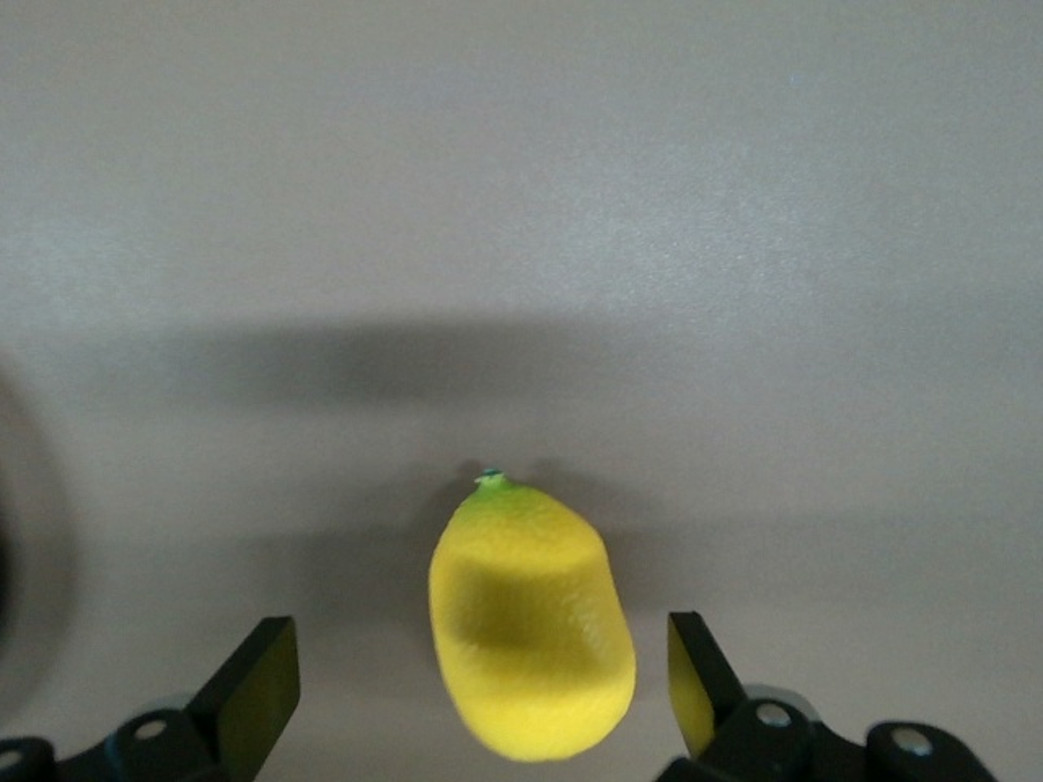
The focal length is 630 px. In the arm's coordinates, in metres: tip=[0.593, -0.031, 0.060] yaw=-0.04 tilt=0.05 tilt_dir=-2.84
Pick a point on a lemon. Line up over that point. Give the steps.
Lemon: at (533, 647)
Going straight down, the gripper lands at: (487, 605)
Offset right in the picture ≈ 0.012 m
Offset up in the picture ≈ -0.010 m
Picture right, in the arm's axes = (cos(yaw), sin(yaw)) = (cos(-0.04), sin(-0.04)) = (0.999, -0.040)
Picture up, in the arm's axes = (-sin(yaw), cos(yaw)) = (0.040, 0.999)
Move = offset right × picture right + offset up × picture up = 0.012 × (0.999, -0.040) + (-0.010) × (0.040, 0.999) = (0.012, -0.010) m
New position = tip + move = (0.593, -0.031) + (0.012, -0.010) = (0.605, -0.041) m
Length of the move = √(0.012² + (-0.010)²) = 0.016 m
Lined up before the move (within 0.02 m)? 0.016 < 0.02, so yes
